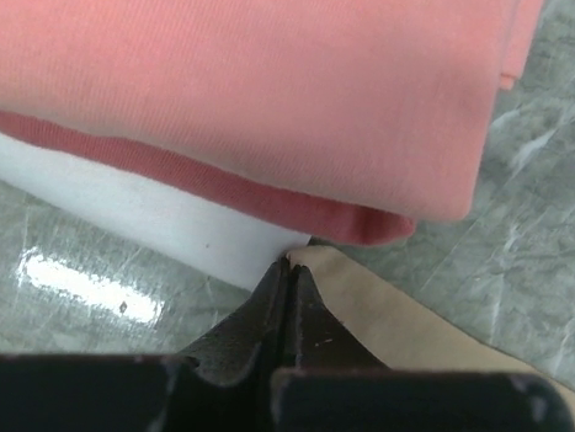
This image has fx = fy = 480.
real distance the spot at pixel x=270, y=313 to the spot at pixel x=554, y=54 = 14 cm.
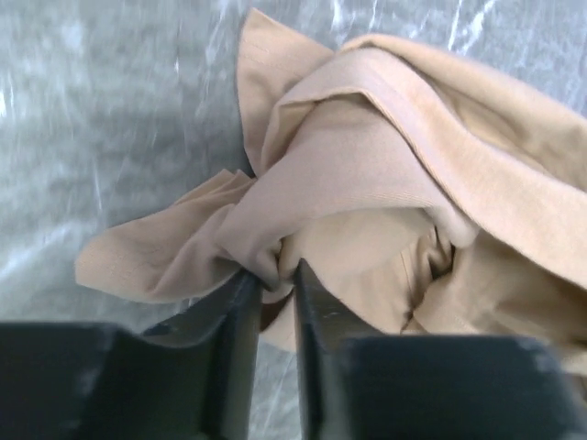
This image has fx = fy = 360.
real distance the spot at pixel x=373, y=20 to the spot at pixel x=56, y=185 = 19 cm.
